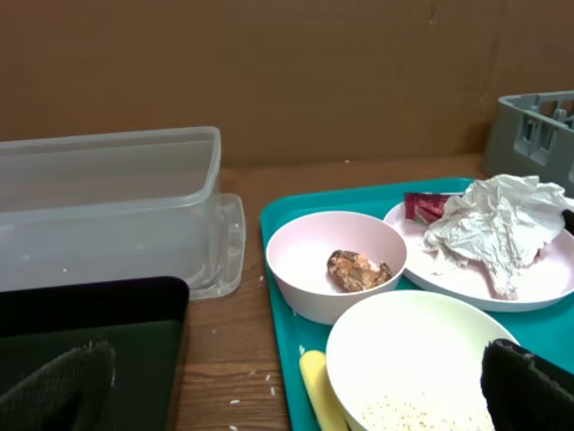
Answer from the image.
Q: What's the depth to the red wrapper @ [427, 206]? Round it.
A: 41 centimeters.
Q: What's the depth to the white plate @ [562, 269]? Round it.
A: 34 centimeters.
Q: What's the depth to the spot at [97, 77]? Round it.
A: 55 centimeters.
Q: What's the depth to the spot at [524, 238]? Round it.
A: 35 centimeters.
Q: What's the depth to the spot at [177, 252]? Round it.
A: 33 centimeters.
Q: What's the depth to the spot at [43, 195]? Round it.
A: 47 centimeters.
